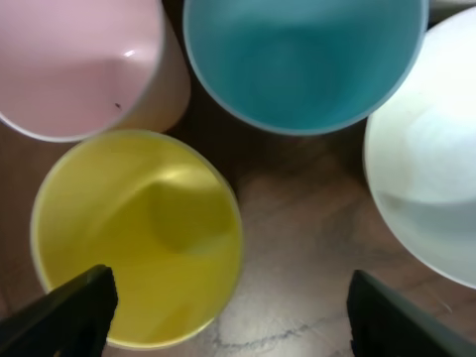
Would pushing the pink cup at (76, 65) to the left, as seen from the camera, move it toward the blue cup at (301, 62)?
no

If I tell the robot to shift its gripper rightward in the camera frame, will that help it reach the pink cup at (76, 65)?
no

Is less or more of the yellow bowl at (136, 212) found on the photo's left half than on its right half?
more

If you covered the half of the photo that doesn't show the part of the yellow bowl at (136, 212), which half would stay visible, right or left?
left

